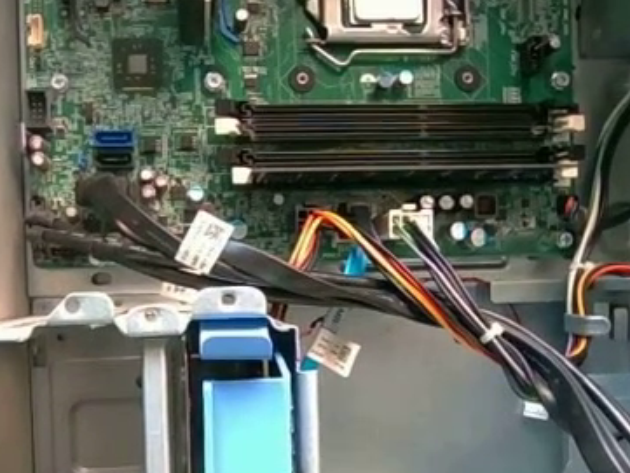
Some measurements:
Q: How far do you reckon pixel 309,124 is from pixel 582,54?
A) 44.1 centimetres
B) 24.7 centimetres
C) 13.8 centimetres
D) 78.7 centimetres
A: C)
Q: How far do you reckon pixel 154,414 is from pixel 613,309?
A) 8.0 centimetres
B) 4.9 centimetres
C) 20.8 centimetres
D) 12.9 centimetres
A: C)
Q: Can you tell if pixel 582,54 is closer to the camera than pixel 613,309?
A) Yes
B) No
A: B)
Q: How far would I have to move to get from pixel 466,150 to pixel 112,89 in a straight line?
A) 15.5 centimetres
B) 28.3 centimetres
A: A)
Q: Checking: how far is pixel 466,150 from my camera right now?
A) 98.2 centimetres
B) 17.7 centimetres
C) 31.4 centimetres
D) 55.5 centimetres
A: C)
